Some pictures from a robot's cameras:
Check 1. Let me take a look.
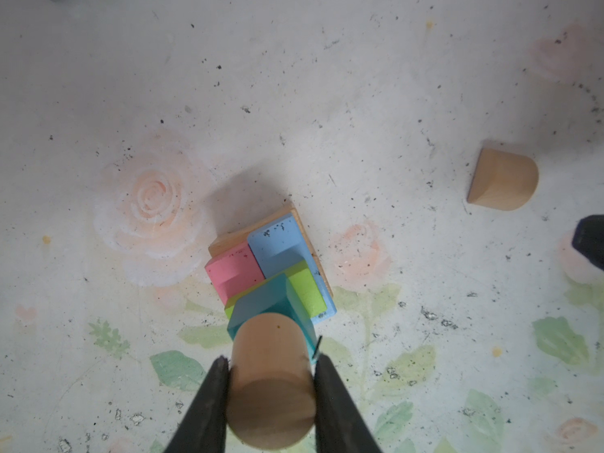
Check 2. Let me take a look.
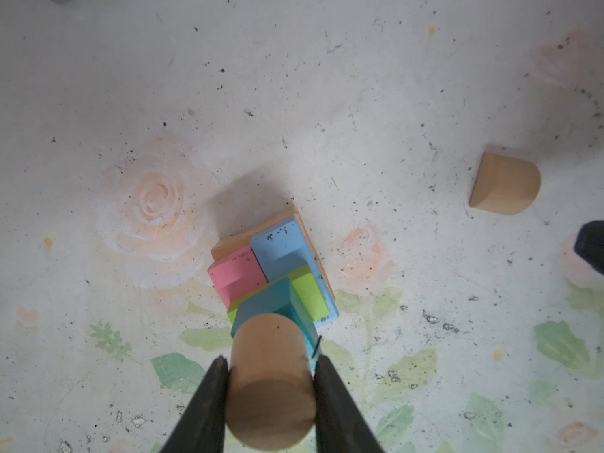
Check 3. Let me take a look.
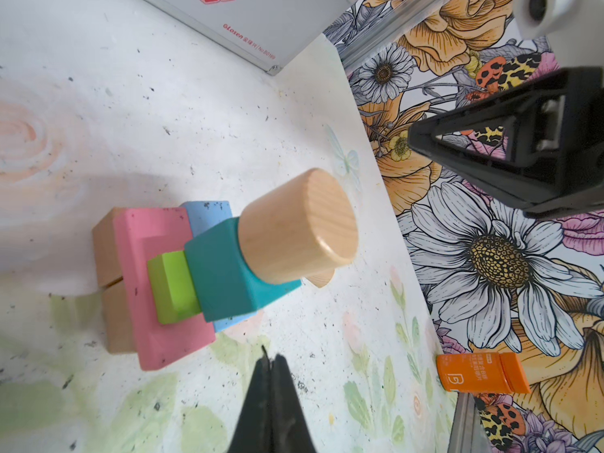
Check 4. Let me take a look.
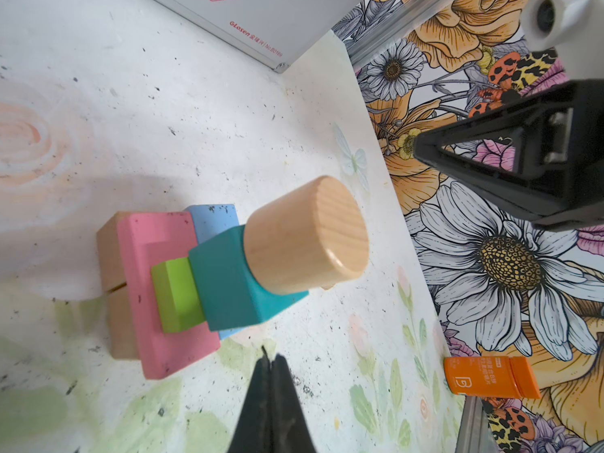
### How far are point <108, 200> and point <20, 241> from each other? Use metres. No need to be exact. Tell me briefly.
Best guess: 0.04 m.

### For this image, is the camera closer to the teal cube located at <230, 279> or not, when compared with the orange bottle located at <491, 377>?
Yes.

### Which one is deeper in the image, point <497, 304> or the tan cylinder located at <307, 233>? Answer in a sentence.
It's point <497, 304>.

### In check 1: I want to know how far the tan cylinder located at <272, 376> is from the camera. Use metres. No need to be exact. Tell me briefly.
Looks like 0.08 m.

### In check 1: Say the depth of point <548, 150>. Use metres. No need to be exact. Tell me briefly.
Roughly 0.20 m.

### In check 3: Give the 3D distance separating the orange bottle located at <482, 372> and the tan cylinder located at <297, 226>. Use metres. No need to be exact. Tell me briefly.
Estimated: 0.51 m.

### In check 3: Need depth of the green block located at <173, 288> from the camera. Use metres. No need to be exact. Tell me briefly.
Roughly 0.10 m from the viewpoint.

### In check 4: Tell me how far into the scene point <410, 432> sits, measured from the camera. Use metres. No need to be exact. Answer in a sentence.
It's about 0.33 m away.

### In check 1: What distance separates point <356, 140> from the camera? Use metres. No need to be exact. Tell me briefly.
0.19 m, roughly.

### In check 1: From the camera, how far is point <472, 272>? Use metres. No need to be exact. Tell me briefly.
0.22 m from the camera.

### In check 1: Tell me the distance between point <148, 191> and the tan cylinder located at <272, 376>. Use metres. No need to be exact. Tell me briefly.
Somewhere around 0.16 m.

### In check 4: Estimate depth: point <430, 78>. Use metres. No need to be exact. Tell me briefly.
Somewhere near 0.61 m.

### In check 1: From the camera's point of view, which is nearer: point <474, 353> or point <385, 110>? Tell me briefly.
Closer: point <385, 110>

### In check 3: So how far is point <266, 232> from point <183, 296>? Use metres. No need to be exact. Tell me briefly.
Around 0.04 m.

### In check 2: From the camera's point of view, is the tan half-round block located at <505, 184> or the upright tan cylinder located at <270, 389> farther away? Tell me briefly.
Probably the tan half-round block.

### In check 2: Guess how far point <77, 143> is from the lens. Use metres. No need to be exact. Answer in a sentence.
It's 0.17 m away.

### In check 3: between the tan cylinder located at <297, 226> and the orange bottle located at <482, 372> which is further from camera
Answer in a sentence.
The orange bottle is deeper.

